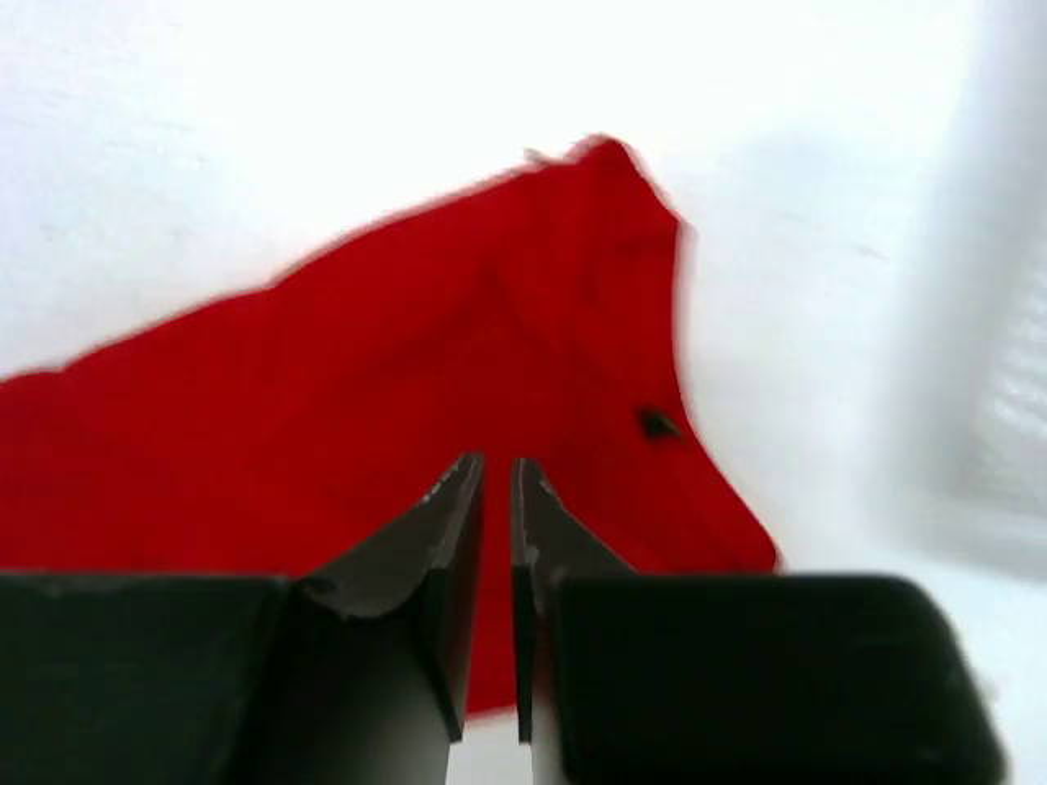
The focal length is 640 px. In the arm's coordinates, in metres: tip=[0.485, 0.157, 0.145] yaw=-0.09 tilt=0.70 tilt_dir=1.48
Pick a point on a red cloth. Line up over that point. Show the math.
Red cloth: at (246, 437)
Going straight down, the gripper lands at: (507, 388)
Gap right in the picture ≈ -0.112 m
Gap up in the picture ≈ -0.023 m
Picture right, in the arm's axes = (cos(yaw), sin(yaw)) = (cos(-0.09), sin(-0.09)) = (0.996, -0.090)
Picture up, in the arm's axes = (-sin(yaw), cos(yaw)) = (0.090, 0.996)
Move = gap right × picture right + gap up × picture up = -0.112 × (0.996, -0.090) + (-0.023) × (0.090, 0.996) = (-0.114, -0.013) m
New position = tip + move = (0.485, 0.157) + (-0.114, -0.013) = (0.371, 0.144) m
Distance to move = √((-0.114)² + (-0.013)²) = 0.115 m
Lined up before the move (within 0.02 m)? 0.115 ≥ 0.02, so no
